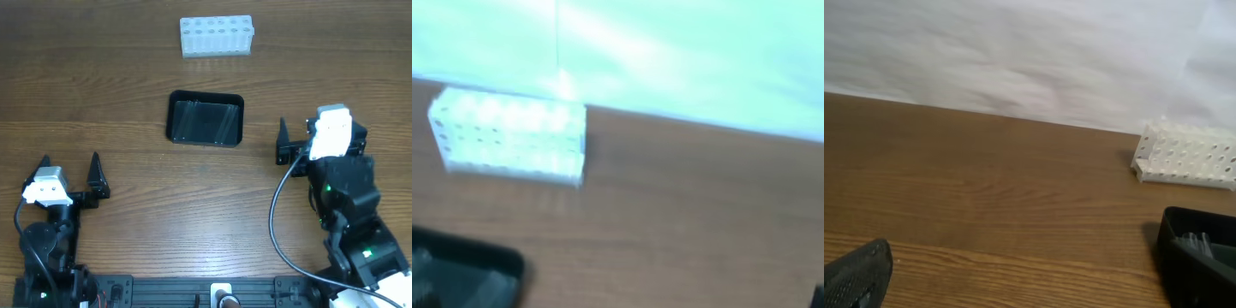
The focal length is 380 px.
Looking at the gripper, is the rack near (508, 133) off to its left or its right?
left
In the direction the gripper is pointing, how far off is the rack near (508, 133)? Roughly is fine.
327 mm
